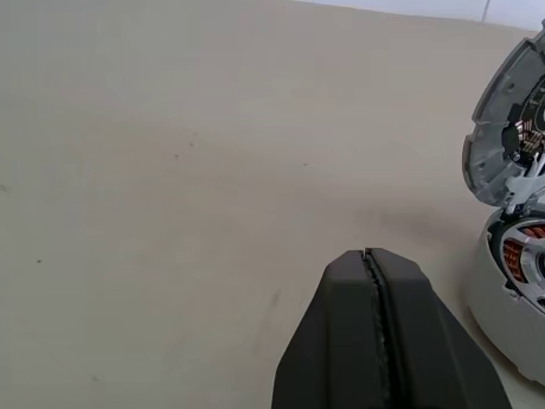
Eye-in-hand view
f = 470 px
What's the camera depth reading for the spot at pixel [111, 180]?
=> 221 mm
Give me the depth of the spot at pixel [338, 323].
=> 67 mm
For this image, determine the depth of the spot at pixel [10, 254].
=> 176 mm
